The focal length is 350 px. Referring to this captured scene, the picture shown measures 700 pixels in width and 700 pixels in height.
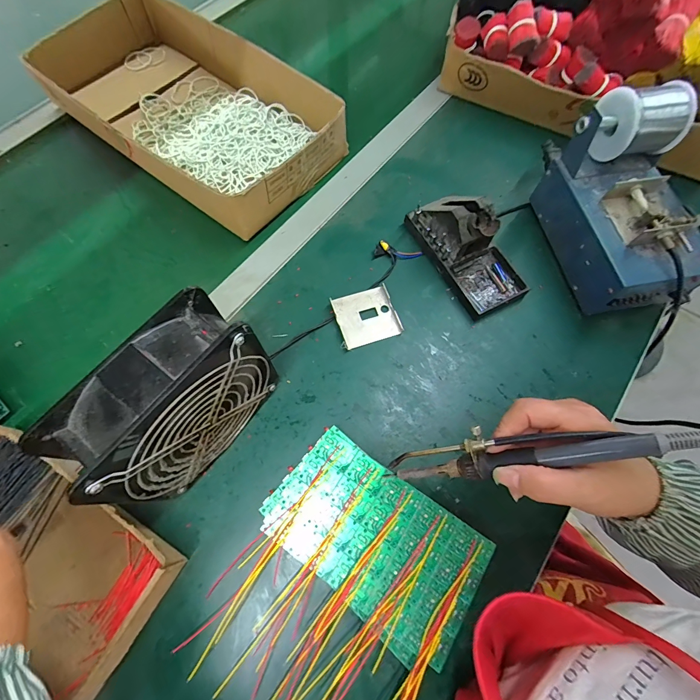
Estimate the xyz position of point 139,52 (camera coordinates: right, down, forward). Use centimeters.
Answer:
(-36.1, -50.9, 60.4)

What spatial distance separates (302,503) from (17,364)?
363mm

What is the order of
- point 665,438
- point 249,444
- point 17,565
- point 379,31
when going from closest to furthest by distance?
point 665,438, point 17,565, point 249,444, point 379,31

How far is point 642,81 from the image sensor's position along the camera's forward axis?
1.869ft

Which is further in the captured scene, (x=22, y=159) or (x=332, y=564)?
(x=22, y=159)

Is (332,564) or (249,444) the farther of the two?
(249,444)

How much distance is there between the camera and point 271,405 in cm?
37.4

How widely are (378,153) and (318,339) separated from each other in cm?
31.1

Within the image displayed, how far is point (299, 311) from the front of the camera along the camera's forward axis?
415 millimetres

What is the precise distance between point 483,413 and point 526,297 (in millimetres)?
161

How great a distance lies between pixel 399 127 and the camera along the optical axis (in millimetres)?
548

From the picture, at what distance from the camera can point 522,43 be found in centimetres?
50.0

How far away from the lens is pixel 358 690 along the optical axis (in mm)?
288

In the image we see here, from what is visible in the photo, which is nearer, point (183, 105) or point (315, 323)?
point (315, 323)

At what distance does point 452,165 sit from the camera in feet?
1.696

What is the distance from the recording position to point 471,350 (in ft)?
1.324

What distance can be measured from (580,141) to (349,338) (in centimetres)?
35.5

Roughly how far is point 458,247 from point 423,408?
7.43 inches

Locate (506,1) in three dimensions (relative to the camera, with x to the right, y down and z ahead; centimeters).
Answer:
(23.8, -52.9, 53.6)

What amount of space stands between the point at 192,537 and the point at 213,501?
0.112 ft

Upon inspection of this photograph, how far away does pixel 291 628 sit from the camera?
0.991 feet

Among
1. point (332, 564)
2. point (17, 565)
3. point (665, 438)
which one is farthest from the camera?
point (332, 564)

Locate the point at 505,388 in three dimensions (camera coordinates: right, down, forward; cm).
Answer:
(17.0, 4.3, 38.6)
